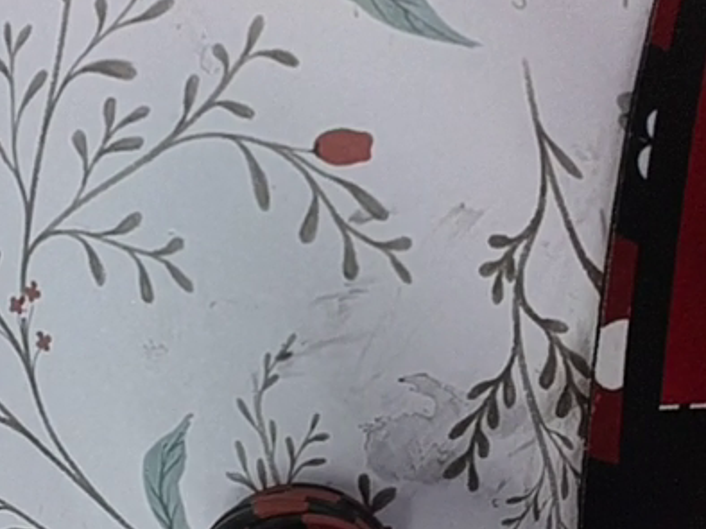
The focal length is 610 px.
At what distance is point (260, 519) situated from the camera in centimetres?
10.2

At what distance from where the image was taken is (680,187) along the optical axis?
11.2 centimetres

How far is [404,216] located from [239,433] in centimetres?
5.4

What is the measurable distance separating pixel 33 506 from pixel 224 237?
0.260 feet

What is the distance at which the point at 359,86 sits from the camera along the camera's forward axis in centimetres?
11.6

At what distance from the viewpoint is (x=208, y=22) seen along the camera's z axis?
117 millimetres

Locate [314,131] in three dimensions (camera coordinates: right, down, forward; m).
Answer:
(-0.007, -0.026, 0.117)

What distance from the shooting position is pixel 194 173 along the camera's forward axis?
0.387 ft

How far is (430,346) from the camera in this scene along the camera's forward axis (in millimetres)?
117

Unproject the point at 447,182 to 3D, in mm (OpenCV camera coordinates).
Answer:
(18, -16, 116)

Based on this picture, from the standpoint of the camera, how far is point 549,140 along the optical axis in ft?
0.378

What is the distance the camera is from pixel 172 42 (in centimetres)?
11.7

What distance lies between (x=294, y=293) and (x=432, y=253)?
0.028m

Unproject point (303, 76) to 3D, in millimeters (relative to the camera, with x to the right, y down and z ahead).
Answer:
(-9, -37, 117)

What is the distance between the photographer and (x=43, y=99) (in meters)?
0.119

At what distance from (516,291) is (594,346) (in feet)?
0.066
